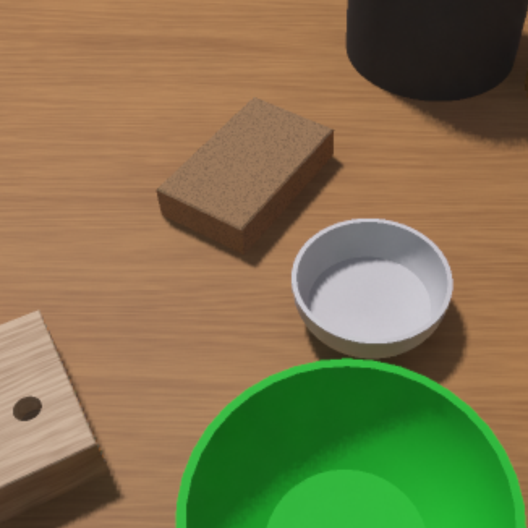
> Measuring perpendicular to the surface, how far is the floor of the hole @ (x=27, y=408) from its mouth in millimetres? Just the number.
9
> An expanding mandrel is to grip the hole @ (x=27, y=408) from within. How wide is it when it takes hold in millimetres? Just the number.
10
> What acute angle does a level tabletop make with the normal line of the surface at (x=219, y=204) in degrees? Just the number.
90
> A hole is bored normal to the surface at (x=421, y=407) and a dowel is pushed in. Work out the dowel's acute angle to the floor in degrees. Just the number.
17
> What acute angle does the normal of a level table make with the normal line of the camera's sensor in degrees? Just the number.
40
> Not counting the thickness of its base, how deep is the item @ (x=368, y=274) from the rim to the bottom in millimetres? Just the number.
17
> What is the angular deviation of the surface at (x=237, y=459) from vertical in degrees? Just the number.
29
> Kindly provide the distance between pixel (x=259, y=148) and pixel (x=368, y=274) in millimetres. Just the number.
82
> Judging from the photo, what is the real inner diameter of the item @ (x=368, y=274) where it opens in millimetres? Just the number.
60
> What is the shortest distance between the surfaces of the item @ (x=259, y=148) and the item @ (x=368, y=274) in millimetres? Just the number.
30
